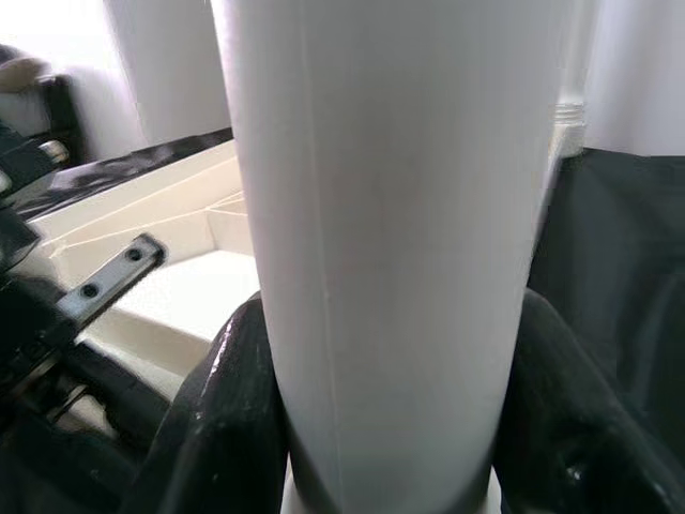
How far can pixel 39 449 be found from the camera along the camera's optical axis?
121 millimetres

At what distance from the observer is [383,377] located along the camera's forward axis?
0.06 metres

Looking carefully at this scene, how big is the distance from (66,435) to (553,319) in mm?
135

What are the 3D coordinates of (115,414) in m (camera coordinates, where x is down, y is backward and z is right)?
(0.053, -0.137, -0.072)

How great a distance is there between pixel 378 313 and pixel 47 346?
0.373 feet

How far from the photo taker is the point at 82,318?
0.13 meters

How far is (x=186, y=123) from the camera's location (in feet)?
2.77

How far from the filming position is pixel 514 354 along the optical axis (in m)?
0.06

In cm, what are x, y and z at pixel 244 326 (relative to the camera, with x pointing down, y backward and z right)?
(1.2, -6.6, -1.5)

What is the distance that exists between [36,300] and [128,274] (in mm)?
28

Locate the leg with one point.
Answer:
[375, 235]

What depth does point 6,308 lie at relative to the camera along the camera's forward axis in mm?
119

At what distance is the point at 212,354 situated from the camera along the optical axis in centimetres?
6.3

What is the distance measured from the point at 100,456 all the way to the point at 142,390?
0.02 m

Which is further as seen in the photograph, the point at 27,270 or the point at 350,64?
the point at 27,270

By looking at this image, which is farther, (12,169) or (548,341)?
(12,169)

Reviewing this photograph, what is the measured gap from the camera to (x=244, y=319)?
0.220ft
